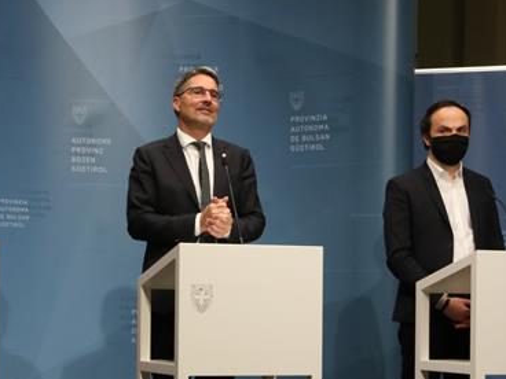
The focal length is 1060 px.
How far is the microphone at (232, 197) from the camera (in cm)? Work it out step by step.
Edges: (222, 152), (241, 243)
True size across the line of sight ≈ 30.5 cm
Apparent size = √((241 − 222)² + (243 − 152)²) = 93 px
Depth = focal length × true size / apparent size = 1060 × 30.5 / 93 = 347.6 cm
